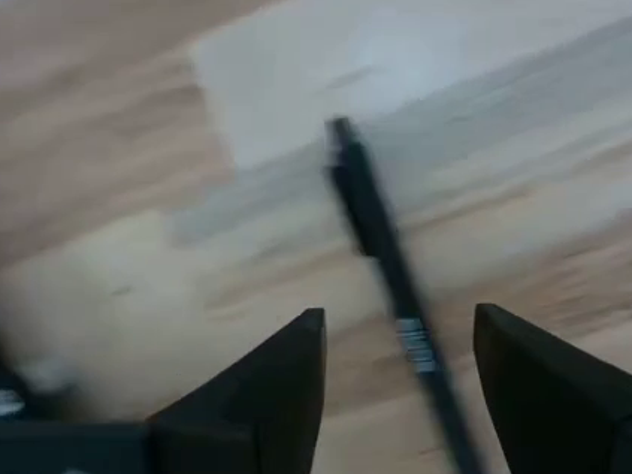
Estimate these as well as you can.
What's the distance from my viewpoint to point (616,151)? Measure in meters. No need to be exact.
Approx. 0.14 m
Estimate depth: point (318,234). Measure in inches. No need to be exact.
Approx. 6 in
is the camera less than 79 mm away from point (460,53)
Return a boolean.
False
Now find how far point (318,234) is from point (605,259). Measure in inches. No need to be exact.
Approx. 4 in
